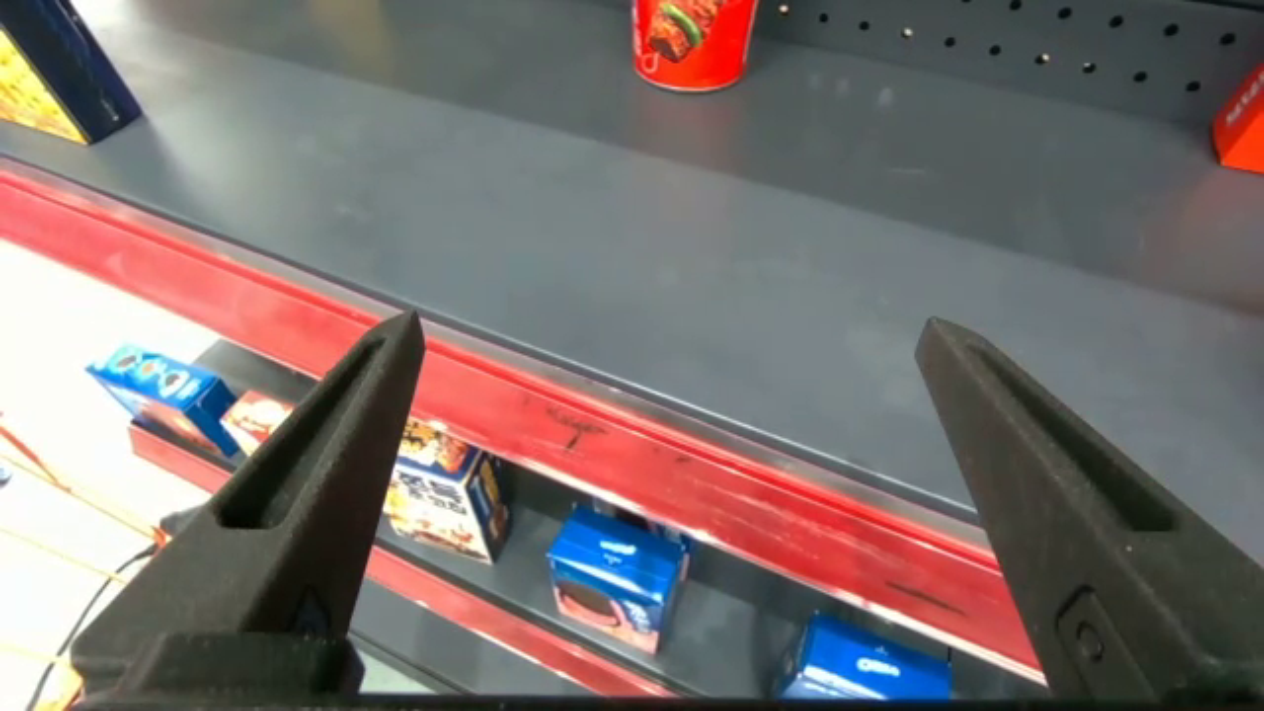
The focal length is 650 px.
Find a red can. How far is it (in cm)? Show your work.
Location: (692, 32)
Opposite edges: (634, 45), (747, 45)
Size in the image = 747 - 634 = 113 px
True size ~ 6.5 cm
Distance from the camera = focal length * true size / size in the image = 650 * 6.5 / 113 = 37.4 cm
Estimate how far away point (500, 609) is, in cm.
55.0
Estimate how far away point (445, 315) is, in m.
0.27
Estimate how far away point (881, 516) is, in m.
0.22
